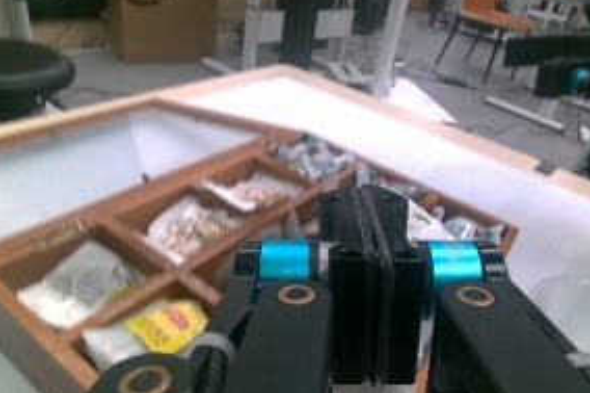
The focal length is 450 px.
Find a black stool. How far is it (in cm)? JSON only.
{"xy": [3, 75], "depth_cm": 96.9}
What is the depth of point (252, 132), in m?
0.395
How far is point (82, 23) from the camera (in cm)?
235.2
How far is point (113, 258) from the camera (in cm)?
23.3
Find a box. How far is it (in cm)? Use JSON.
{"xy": [163, 3], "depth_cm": 229.4}
